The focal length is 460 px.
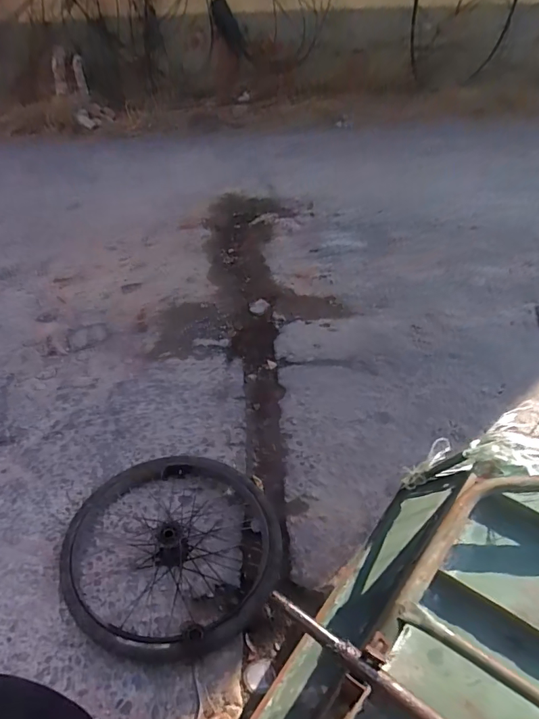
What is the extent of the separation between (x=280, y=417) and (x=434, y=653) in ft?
3.584

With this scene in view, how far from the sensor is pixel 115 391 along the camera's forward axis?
1830 mm

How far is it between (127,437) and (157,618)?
70.8cm

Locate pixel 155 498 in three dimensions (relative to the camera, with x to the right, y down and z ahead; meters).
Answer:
(-0.390, 0.480, 1.471)

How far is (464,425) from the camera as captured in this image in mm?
1827

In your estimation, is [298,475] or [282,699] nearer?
[282,699]

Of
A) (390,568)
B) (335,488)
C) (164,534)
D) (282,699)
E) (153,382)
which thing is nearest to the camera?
(282,699)

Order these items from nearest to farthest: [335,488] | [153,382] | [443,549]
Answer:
[443,549], [335,488], [153,382]

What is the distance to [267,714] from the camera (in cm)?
91.7

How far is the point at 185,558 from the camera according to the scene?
129.9 centimetres

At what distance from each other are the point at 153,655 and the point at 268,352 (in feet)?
4.533

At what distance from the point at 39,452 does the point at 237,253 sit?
1663mm

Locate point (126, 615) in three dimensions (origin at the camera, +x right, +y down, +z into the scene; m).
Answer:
(-0.399, 0.718, 1.148)

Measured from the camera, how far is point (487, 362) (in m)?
2.104

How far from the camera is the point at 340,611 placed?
1.041 meters

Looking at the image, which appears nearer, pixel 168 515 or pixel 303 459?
pixel 168 515

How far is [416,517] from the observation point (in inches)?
47.34

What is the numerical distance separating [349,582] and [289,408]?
0.842 meters

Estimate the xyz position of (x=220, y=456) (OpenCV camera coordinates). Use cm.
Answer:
(-18.4, 36.6, 163.6)

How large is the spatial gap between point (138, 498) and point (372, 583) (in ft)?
2.556

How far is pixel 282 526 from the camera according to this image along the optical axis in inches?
56.11

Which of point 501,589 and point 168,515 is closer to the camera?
point 501,589

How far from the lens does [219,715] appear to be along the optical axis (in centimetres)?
98.5
